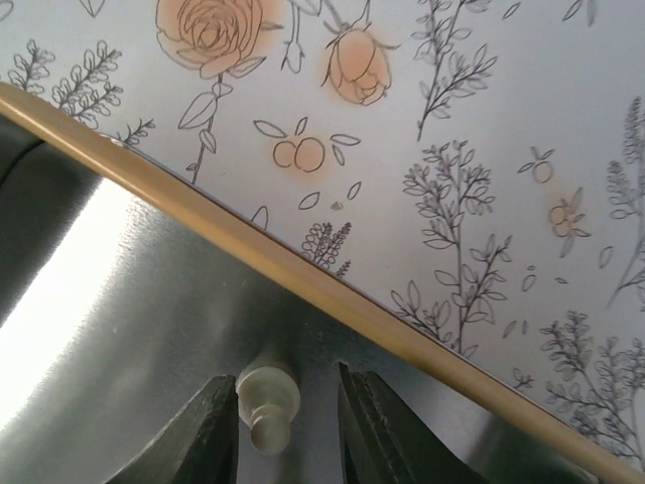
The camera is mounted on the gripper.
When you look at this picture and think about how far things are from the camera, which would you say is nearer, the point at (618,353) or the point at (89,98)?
point at (89,98)
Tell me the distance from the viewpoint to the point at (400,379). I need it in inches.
4.5
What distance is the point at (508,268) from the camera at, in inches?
4.8
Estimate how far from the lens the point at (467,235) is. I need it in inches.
4.7
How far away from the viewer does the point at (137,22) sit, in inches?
4.1
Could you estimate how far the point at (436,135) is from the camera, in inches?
4.6
